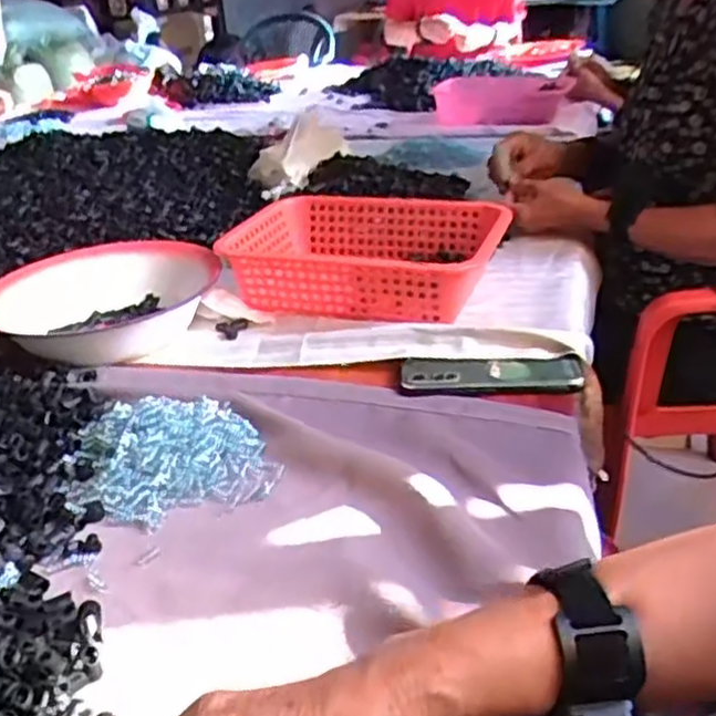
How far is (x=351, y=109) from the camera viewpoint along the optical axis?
2.809m

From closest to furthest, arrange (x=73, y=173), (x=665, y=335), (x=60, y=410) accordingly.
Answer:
(x=60, y=410), (x=665, y=335), (x=73, y=173)

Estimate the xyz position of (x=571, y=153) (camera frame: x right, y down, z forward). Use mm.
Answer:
(347, -333, 1271)

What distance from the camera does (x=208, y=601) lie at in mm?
489

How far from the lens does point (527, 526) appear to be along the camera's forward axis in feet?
1.806

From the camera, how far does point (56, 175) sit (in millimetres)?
1230

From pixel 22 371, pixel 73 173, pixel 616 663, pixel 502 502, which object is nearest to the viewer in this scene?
pixel 616 663

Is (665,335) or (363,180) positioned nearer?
(665,335)

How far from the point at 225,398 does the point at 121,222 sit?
565 millimetres

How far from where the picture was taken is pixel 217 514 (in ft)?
1.900

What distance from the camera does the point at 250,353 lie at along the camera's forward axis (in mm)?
819

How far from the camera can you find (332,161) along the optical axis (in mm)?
1386

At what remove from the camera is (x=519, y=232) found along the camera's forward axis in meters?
1.152

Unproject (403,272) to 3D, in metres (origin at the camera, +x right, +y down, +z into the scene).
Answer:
(0.047, -0.090, 0.816)

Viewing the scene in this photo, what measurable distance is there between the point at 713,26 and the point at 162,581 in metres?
0.995

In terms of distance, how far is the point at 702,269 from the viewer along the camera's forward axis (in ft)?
3.525

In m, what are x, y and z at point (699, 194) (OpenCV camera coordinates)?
(0.473, -0.227, 1.089)

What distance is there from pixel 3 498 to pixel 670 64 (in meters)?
1.035

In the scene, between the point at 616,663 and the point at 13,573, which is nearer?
the point at 616,663

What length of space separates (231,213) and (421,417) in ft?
2.193

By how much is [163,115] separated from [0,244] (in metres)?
1.238

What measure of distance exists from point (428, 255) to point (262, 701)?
800 mm

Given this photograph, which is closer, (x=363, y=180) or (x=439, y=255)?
(x=439, y=255)
